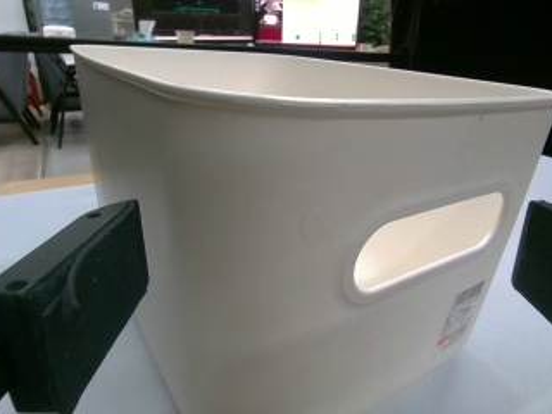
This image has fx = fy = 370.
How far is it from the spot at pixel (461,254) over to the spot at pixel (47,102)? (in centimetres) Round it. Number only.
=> 334
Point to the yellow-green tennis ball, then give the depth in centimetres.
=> no yellow-green tennis ball visible
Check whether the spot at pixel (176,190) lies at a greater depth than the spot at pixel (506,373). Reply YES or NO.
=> NO
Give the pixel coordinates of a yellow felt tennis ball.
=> not in the image
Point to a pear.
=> not in view
